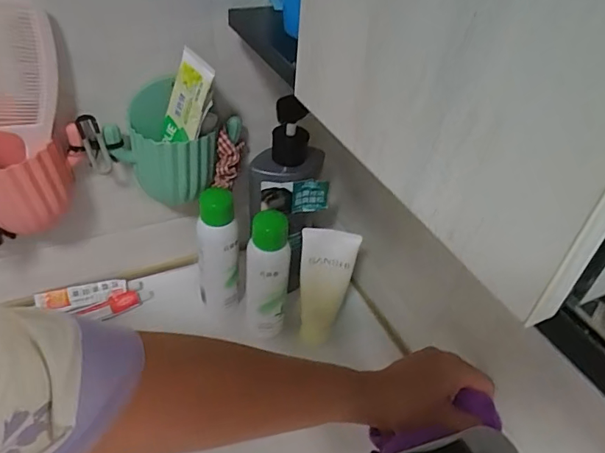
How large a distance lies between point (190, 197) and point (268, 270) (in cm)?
11.9

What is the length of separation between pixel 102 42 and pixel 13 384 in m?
0.364

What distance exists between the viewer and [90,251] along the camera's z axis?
559 mm

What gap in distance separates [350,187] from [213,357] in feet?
0.967

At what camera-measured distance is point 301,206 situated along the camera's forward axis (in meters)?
0.515

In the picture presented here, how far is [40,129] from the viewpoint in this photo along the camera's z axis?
0.429 m

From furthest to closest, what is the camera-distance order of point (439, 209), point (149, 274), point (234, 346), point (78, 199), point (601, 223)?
point (149, 274)
point (78, 199)
point (234, 346)
point (439, 209)
point (601, 223)

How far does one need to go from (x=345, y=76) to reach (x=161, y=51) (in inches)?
13.01

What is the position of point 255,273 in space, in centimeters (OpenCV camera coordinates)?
(-4.8, 4.8, 49.0)

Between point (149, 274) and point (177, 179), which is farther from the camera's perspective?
point (149, 274)

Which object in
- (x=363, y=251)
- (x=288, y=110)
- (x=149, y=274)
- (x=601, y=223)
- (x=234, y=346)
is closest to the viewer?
(x=601, y=223)

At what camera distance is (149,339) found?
312mm

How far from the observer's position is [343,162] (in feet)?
1.819

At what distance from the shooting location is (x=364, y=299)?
1.896 feet

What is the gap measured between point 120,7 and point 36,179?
17.7 centimetres

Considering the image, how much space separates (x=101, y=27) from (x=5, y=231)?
0.217 metres

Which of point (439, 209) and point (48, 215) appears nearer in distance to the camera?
point (439, 209)

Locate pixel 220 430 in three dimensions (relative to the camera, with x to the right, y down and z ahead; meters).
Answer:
(-0.056, 0.139, 0.327)

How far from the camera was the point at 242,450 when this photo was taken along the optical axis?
53.1 cm

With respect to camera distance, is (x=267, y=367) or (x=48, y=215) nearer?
(x=267, y=367)

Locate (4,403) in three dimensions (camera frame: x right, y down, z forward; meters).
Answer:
(-0.138, 0.082, 0.222)

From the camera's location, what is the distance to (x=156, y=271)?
2.016 ft

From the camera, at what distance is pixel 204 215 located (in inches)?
19.11
